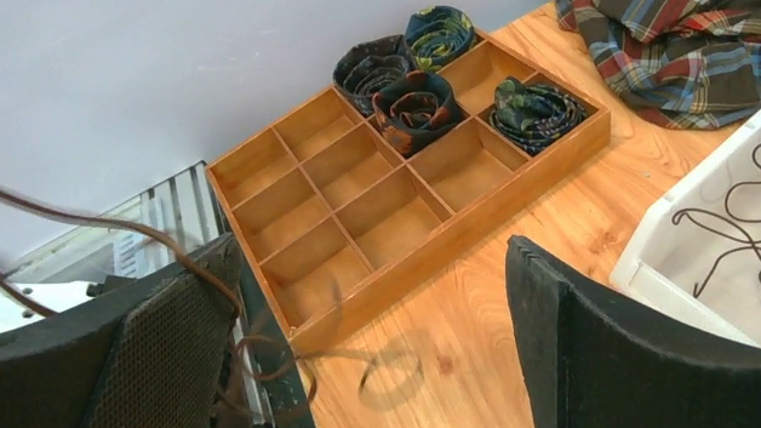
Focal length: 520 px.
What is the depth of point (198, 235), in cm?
58.9
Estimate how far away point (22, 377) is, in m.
0.06
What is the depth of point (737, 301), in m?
0.38
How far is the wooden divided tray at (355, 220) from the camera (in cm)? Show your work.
Physical span: about 34.0 cm
Opposite edges: (253, 267), (548, 74)
Apparent span = sqrt((548 - 253)^2 + (267 - 74)^2) = 353 px
Distance from the camera = focal length * physical span / apparent span = 520 * 34.0 / 353 = 50.1 cm
